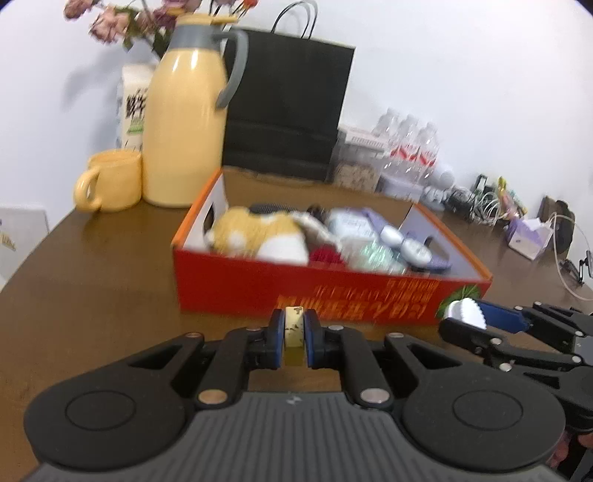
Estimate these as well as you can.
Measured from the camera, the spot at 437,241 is 0.367 meters away.
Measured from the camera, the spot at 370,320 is 0.260 meters away.
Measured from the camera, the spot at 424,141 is 0.648 meters away.
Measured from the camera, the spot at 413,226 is 0.432 meters away.
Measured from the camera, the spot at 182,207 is 0.417 meters away.
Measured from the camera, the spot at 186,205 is 0.417 meters away.
